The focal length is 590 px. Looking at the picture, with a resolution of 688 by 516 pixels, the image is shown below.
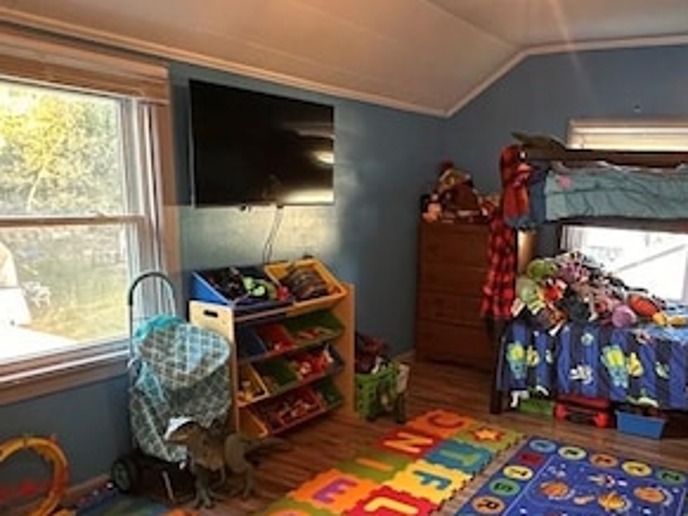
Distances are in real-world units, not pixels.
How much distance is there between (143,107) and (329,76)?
1247 mm

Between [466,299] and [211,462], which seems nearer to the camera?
[211,462]

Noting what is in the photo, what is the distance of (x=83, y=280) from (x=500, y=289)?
2.24 meters

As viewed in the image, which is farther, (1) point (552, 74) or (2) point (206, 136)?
(1) point (552, 74)

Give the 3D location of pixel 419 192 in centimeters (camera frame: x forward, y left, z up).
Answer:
(480, -66, 50)

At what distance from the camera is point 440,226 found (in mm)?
4524

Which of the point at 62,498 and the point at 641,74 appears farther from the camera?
the point at 641,74

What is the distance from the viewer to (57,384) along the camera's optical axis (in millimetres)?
2796

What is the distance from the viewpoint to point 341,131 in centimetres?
410

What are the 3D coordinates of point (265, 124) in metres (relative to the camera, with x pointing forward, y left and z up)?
(3.37, 0.36, 0.68)

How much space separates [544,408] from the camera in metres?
3.61

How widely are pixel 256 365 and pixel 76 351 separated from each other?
89cm

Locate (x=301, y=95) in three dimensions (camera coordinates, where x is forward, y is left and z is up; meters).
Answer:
(3.82, 0.20, 0.95)

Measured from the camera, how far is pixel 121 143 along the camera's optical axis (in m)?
3.05

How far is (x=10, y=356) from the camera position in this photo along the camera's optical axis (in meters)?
2.73

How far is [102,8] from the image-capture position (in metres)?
2.74

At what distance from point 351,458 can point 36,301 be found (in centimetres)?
162

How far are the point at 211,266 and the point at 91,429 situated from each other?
0.99 metres

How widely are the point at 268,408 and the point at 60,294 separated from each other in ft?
3.77

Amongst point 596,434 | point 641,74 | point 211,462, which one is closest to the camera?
point 211,462

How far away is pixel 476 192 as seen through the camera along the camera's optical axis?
475 centimetres

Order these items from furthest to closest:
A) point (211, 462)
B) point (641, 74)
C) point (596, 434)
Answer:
1. point (641, 74)
2. point (596, 434)
3. point (211, 462)

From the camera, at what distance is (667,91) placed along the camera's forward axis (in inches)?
153
